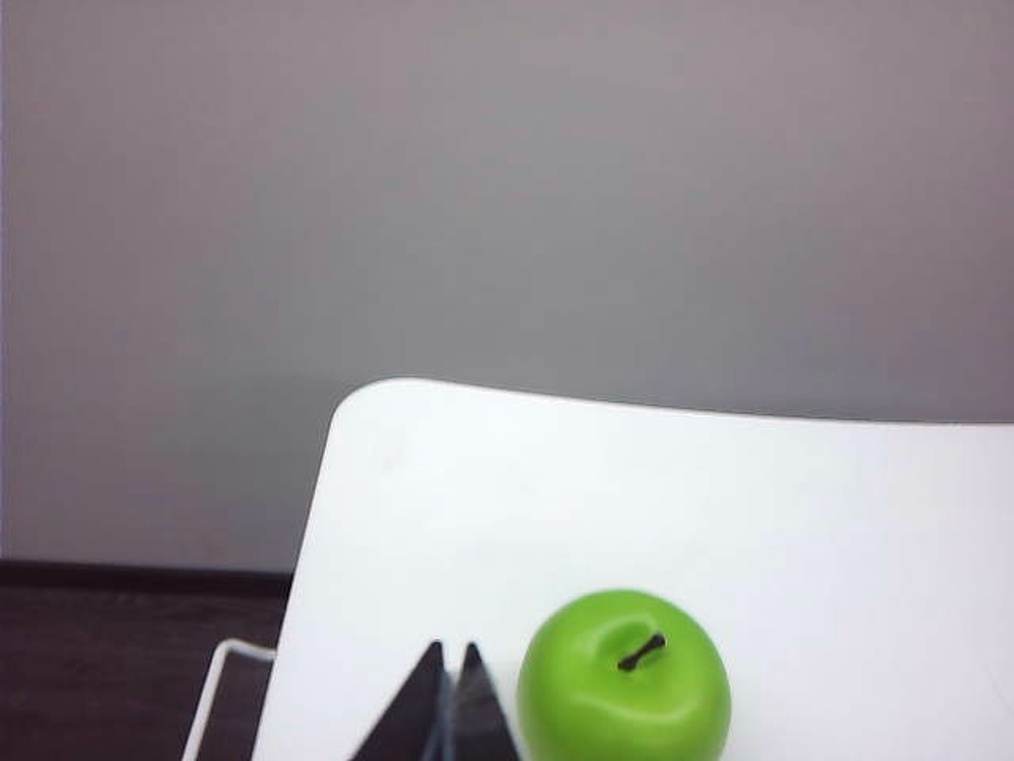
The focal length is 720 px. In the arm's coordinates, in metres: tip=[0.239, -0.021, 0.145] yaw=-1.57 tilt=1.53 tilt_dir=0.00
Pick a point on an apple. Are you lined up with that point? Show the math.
Apple: pixel (621, 680)
Spot straight below the gripper: below the image
Offset right in the image ≈ 0.054 m
Offset up in the image ≈ 0.103 m
Image right, in the arm's axes = (cos(yaw), sin(yaw)) = (cos(-1.57), sin(-1.57)) = (0.001, -1.000)
Image up, in the arm's axes = (-sin(yaw), cos(yaw)) = (1.000, 0.001)
Move = offset right × image right + offset up × image up = 0.054 × (0.001, -1.000) + 0.103 × (1.000, 0.001) = (0.103, -0.054) m
Target = tip + move = (0.239, -0.021) + (0.103, -0.054) = (0.342, -0.075) m
Length of the move = √(0.103² + (-0.054)²) = 0.116 m
Lined up (within 0.02 m)? 0.116 ≥ 0.02, so no
